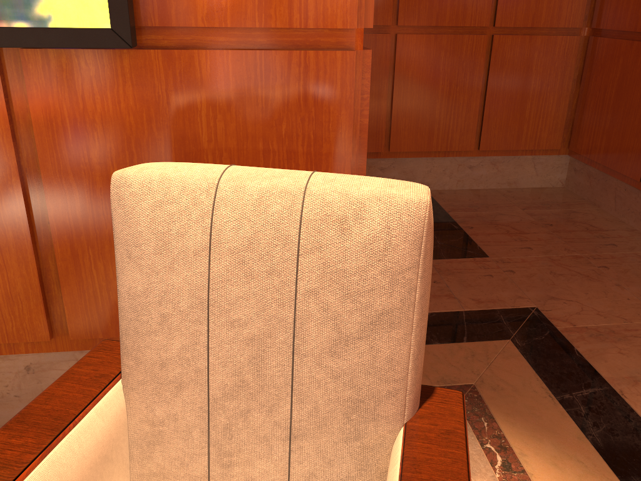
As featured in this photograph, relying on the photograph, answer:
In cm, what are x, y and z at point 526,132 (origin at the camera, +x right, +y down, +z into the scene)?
(140, -59, 378)

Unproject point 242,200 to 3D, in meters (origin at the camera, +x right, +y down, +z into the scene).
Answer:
(-0.12, -0.03, 0.88)

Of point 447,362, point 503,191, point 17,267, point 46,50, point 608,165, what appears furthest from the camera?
point 503,191

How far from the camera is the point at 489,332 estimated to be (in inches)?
87.8

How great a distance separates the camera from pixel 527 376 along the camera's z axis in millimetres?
1970

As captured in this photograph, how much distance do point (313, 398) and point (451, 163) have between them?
3.16 metres

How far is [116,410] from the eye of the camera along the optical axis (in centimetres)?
99

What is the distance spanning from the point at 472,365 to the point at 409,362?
1.23 m

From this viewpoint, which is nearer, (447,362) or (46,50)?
(46,50)

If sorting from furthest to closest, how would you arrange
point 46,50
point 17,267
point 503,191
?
point 503,191 > point 17,267 > point 46,50

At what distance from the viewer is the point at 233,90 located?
4.28 ft

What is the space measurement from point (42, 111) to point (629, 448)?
186 centimetres

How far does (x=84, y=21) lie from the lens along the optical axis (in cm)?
115

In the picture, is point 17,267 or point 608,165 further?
point 608,165

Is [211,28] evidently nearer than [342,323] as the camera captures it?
No

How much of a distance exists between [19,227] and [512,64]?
3161mm

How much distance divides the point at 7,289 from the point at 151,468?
69cm

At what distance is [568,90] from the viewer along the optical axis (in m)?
3.71

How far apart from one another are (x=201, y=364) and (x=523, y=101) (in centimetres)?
333

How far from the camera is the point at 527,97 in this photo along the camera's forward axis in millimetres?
3693

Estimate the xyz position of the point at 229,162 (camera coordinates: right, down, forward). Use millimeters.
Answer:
(-225, -138, 1369)

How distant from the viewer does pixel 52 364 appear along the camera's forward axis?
155cm

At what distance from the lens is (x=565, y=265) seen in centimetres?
282
